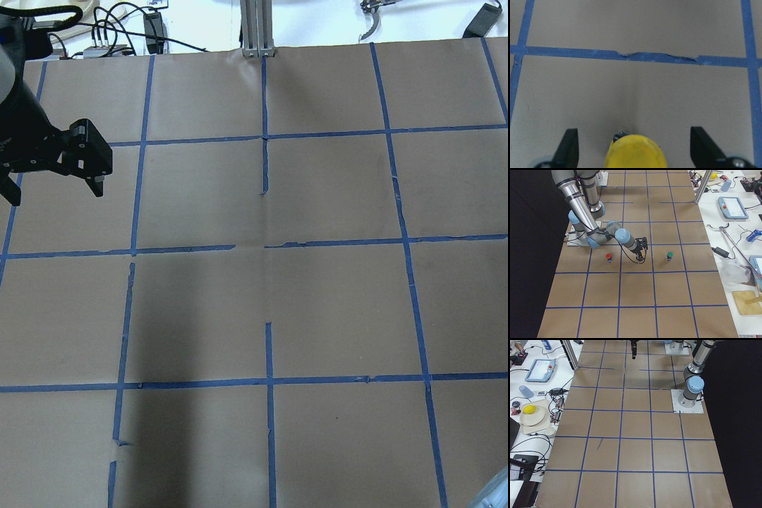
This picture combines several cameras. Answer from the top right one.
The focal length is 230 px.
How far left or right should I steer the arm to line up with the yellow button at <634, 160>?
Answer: Around 2 millimetres to the right.
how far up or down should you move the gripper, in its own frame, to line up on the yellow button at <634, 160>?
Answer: About 24 millimetres down.
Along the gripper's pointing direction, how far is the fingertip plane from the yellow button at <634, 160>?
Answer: 10 millimetres forward.
